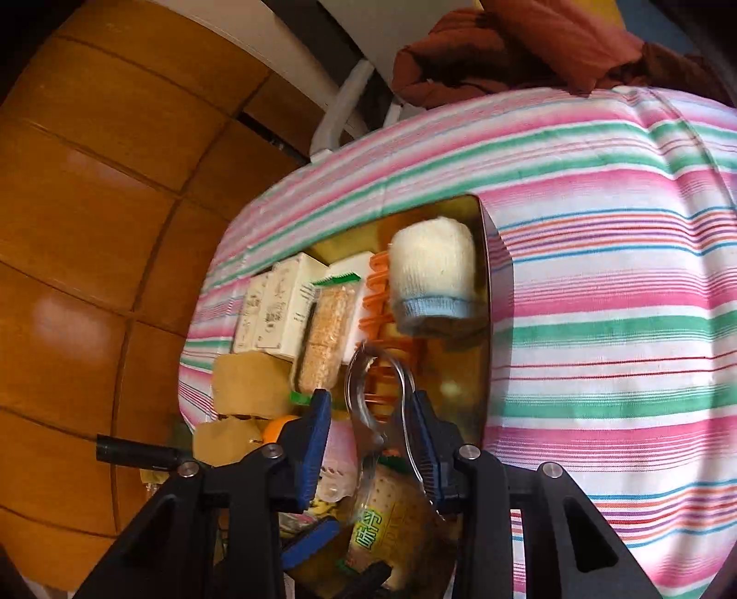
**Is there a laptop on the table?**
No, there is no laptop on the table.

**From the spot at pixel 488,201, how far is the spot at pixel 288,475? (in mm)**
220

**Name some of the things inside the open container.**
White cartons, packaged snacks, a rolled white-and-blue fabric item, an orange plastic item

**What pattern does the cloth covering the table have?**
Multicoloured stripes

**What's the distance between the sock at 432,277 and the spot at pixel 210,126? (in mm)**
1011

